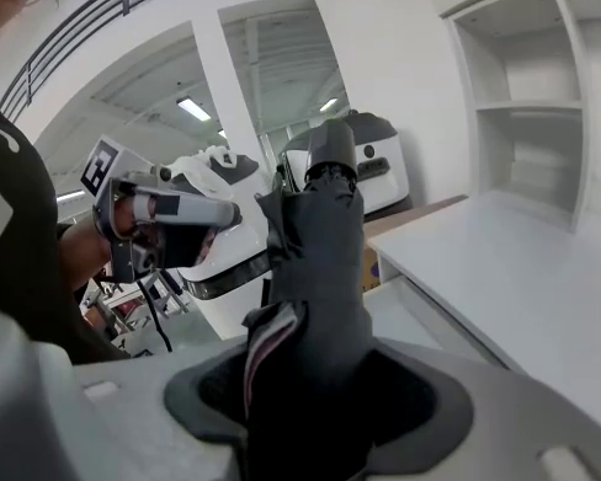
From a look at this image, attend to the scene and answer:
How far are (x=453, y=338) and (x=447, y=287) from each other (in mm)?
151

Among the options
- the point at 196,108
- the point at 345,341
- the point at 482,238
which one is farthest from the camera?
the point at 196,108

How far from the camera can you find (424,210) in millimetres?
604

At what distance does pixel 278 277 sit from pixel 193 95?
3.502 meters

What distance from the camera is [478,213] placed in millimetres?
340

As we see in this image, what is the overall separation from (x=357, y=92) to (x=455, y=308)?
1525mm

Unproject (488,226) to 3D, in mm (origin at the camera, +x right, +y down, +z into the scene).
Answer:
(399, -32, 286)

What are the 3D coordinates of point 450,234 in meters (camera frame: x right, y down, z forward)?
(0.311, -0.014, 0.319)

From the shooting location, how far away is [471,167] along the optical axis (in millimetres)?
381

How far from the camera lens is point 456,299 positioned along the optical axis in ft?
0.646

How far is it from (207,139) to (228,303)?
444.0 centimetres

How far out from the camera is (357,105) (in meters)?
1.192

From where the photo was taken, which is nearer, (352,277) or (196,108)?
(352,277)

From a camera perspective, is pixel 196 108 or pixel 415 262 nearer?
pixel 415 262

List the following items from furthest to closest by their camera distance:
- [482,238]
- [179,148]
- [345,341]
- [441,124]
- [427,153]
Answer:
[179,148]
[427,153]
[441,124]
[482,238]
[345,341]

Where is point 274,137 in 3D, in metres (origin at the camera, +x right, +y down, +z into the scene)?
(-0.566, -2.121, 3.552)

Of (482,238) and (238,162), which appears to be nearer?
(482,238)

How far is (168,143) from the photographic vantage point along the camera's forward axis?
321.8 cm

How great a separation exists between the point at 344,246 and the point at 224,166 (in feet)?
2.264

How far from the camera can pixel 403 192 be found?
0.808 metres

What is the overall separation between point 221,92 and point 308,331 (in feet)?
5.380

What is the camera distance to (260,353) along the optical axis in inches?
3.00

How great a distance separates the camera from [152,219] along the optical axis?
15.0 centimetres
